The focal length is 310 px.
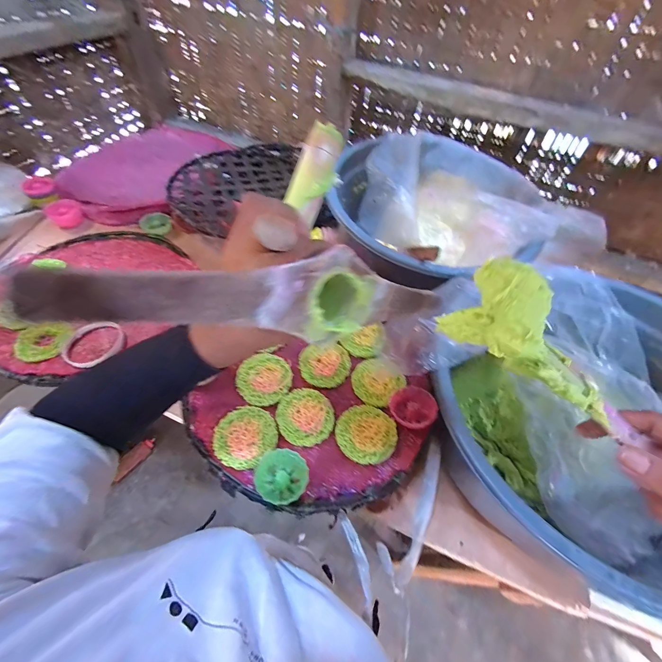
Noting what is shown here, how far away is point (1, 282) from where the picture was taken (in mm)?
593

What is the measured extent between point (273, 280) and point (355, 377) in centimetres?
33.1

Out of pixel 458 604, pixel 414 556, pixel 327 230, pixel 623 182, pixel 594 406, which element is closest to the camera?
pixel 594 406

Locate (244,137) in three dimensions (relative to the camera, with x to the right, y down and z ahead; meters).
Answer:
(-0.314, -0.703, 1.144)

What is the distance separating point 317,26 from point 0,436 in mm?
1100

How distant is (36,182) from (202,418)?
72.1 centimetres

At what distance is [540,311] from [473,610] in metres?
1.349

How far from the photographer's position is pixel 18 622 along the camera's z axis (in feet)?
0.563

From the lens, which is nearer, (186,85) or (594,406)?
(594,406)

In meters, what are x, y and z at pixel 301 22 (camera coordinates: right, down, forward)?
(-0.080, -0.842, 0.859)

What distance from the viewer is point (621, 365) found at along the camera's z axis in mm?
471

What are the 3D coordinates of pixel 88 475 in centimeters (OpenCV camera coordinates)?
(-19.9, 11.9, 25.8)

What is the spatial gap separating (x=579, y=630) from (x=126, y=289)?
5.438 feet

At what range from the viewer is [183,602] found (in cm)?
23.1

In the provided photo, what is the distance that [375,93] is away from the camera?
2.909 ft

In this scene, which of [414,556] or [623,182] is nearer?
[414,556]

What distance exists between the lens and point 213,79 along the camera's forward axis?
3.391 feet

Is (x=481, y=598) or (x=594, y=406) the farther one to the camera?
(x=481, y=598)

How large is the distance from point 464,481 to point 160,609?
1.311 ft

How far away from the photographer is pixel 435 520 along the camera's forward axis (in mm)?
447

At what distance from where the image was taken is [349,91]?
865mm

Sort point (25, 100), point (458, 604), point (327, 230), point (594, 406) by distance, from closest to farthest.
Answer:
point (594, 406) → point (327, 230) → point (25, 100) → point (458, 604)

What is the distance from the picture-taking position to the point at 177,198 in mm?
718
